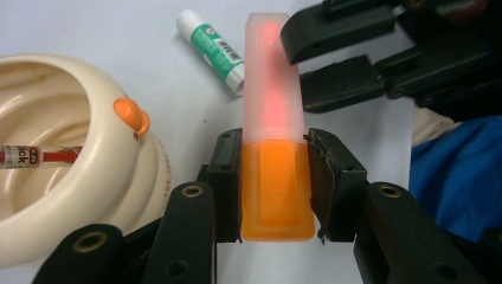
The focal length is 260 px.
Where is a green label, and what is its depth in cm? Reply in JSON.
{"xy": [210, 44], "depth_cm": 22.7}
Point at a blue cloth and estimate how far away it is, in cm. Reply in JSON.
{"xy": [455, 174], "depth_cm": 22.3}
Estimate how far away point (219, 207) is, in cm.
7.5
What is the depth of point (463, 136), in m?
0.246
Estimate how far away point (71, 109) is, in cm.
15.7
